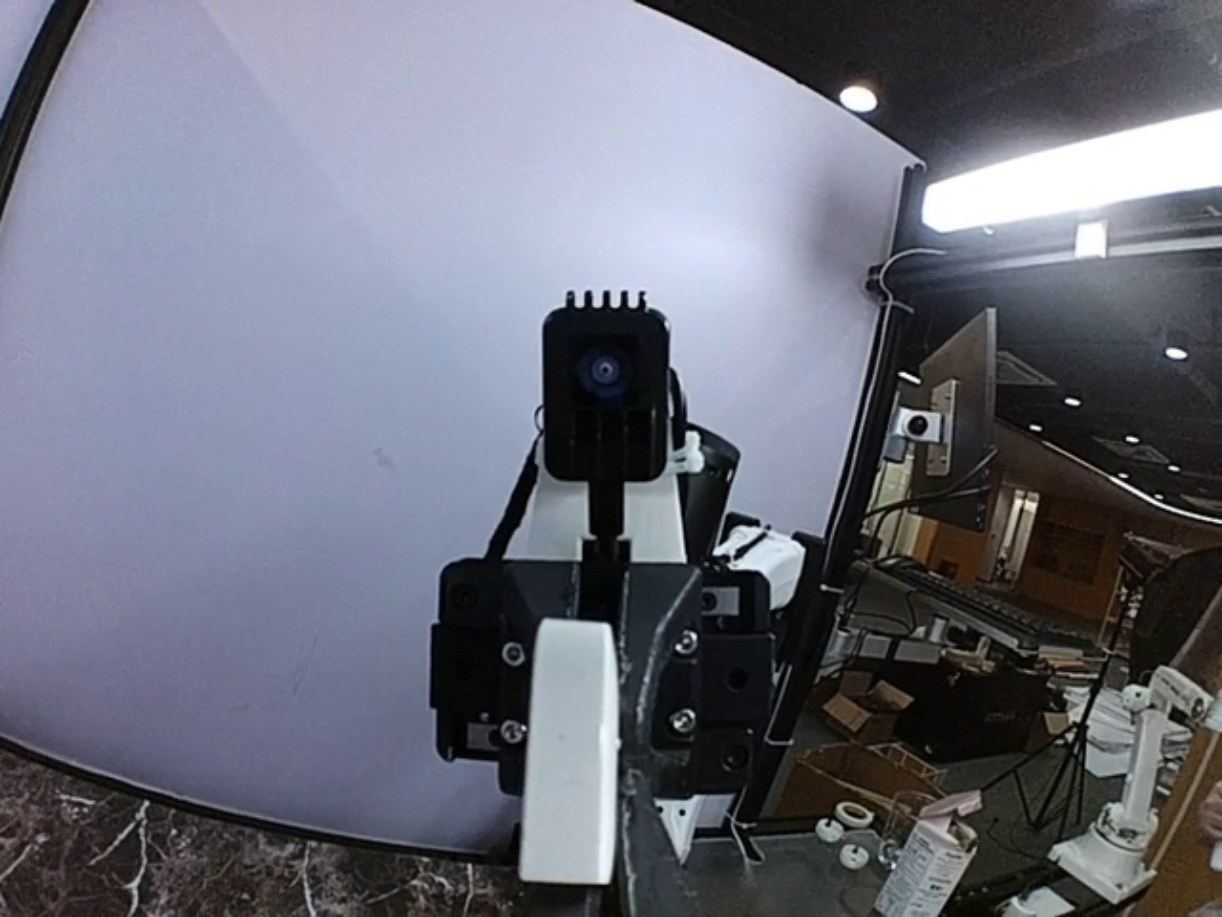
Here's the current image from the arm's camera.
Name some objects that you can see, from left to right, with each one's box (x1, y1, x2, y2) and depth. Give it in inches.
- cardboard box: [775, 743, 943, 820]; 69.7 in
- tape roll: [815, 818, 846, 844]; 30.8 in
- cardboard box: [823, 671, 913, 745]; 117.9 in
- tape roll: [834, 800, 874, 829]; 32.7 in
- tape roll: [840, 844, 869, 871]; 28.1 in
- cardboard box: [874, 791, 981, 917]; 22.2 in
- black keyboard: [876, 558, 1094, 651]; 23.0 in
- black monitor: [901, 308, 997, 531]; 26.0 in
- black tripod: [981, 617, 1123, 841]; 94.2 in
- cardboard box: [1023, 711, 1071, 753]; 116.8 in

